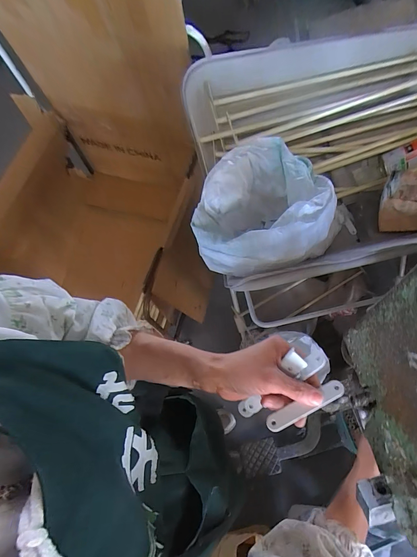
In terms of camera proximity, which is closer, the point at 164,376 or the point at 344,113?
the point at 164,376

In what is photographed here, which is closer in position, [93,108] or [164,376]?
[164,376]

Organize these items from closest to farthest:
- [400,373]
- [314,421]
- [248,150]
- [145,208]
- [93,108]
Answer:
[400,373]
[248,150]
[314,421]
[93,108]
[145,208]

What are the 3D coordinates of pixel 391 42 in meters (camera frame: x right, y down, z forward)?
(0.508, -0.626, 0.842)

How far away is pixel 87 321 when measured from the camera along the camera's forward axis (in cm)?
36.4

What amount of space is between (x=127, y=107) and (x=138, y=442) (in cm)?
122.7

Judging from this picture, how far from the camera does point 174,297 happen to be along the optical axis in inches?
46.21

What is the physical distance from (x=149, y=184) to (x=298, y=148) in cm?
98.0

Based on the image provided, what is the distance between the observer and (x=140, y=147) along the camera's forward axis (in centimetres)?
146.2

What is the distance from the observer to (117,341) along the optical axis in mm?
360

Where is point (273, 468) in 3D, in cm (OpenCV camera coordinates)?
(25.4, 74.3, 102.5)

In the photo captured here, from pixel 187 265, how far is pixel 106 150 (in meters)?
0.853

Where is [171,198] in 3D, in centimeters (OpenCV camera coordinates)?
(-15.5, -37.1, 164.1)

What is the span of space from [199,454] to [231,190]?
1.637 ft

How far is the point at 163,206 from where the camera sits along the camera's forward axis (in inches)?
65.84

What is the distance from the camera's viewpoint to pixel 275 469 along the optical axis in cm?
102.2

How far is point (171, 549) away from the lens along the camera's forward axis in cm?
33.5

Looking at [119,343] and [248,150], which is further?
[248,150]

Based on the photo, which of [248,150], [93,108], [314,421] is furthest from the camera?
[93,108]

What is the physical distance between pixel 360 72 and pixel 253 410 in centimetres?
97.1

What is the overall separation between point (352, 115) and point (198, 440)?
88.0 cm

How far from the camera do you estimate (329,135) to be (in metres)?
0.844

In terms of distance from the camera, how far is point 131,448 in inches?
11.15
